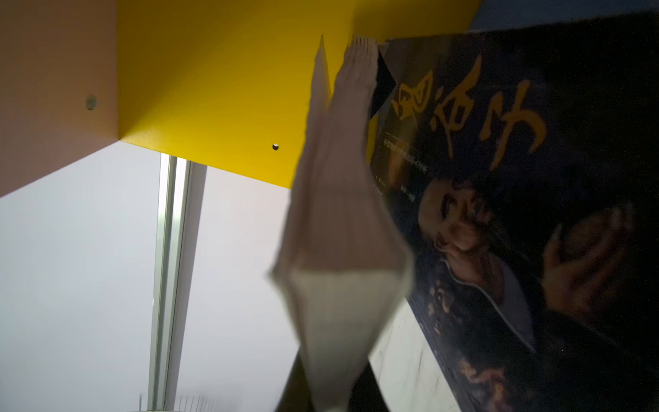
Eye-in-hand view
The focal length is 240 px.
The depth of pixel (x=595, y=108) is 63 millimetres.
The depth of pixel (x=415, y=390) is 351 millimetres.
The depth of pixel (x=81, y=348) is 453 millimetres.
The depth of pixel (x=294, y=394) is 63 millimetres.
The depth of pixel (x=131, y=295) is 410 millimetres.
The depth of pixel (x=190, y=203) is 346 millimetres.
